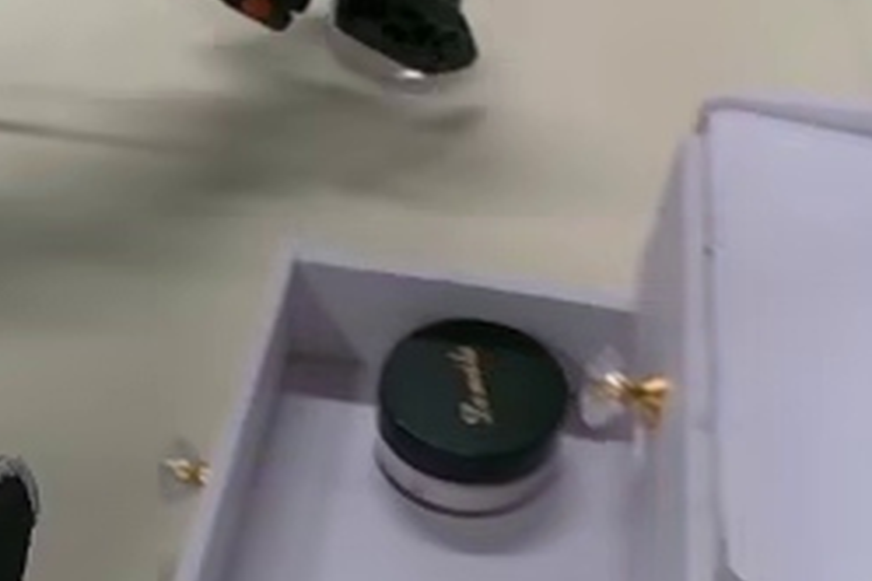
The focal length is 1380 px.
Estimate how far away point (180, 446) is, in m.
0.41
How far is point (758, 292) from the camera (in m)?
0.30
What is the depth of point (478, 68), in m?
0.56
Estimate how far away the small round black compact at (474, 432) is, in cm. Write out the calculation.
Real size ≈ 5.4 cm
Edges: (474, 323), (474, 512)
Apparent size = 512 - 323 = 189 px
Depth = focal length * real size / apparent size = 1380 * 5.4 / 189 = 39.4 cm
